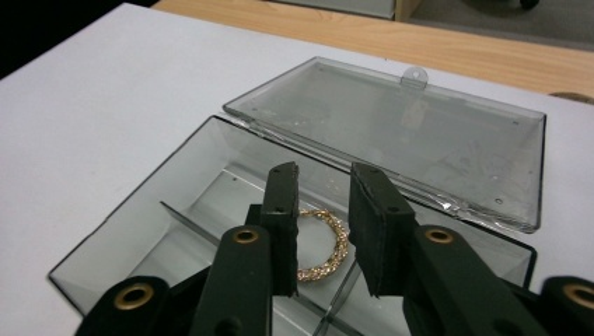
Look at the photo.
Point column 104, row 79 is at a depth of 334mm.
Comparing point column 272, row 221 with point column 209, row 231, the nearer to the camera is point column 272, row 221.
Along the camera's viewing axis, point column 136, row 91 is 309mm out.
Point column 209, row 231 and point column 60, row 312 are 97mm apart.
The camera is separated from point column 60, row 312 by 181mm.
